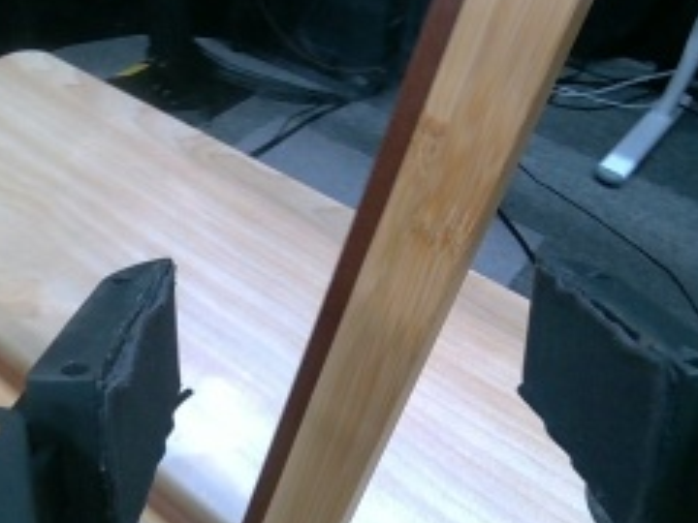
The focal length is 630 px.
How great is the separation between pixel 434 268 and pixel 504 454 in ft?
0.687

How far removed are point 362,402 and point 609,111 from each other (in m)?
1.801

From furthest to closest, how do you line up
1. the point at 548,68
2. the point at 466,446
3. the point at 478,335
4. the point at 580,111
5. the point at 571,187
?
1. the point at 580,111
2. the point at 571,187
3. the point at 478,335
4. the point at 466,446
5. the point at 548,68

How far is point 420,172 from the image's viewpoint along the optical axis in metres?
0.121

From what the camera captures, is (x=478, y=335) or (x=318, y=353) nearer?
(x=318, y=353)

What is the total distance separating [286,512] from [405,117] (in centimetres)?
9.9

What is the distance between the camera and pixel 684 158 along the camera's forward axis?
1.625 metres

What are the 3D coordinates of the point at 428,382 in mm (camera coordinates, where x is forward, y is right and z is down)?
(328, 40, 62)

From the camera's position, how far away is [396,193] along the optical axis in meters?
0.123

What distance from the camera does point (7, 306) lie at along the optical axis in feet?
0.729

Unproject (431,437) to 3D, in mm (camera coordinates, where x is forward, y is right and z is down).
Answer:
(306, 39, 84)

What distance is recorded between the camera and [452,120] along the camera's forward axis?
116mm

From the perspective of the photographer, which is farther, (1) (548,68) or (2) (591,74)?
(2) (591,74)

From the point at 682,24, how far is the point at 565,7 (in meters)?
1.974

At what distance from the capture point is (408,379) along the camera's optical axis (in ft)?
0.440

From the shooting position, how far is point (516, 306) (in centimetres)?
37.0

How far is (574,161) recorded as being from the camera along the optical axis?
1.572 m

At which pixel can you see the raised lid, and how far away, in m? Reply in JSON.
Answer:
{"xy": [440, 199], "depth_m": 0.120}
